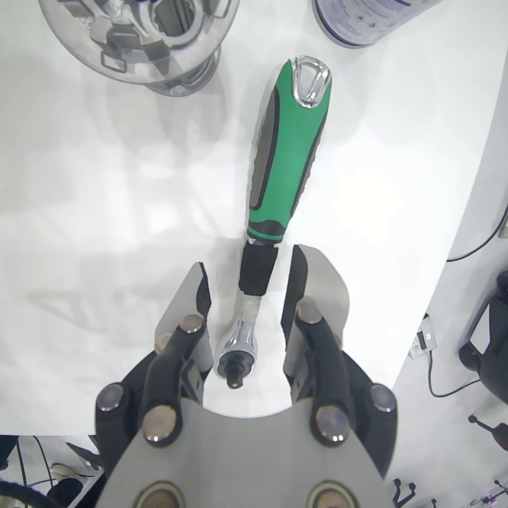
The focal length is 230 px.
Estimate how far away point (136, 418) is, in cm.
6.3
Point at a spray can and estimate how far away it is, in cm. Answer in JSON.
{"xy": [355, 23], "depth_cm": 9.1}
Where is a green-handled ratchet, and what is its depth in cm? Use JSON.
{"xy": [291, 129], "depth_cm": 10.8}
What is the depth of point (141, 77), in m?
0.067
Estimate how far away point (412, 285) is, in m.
0.184
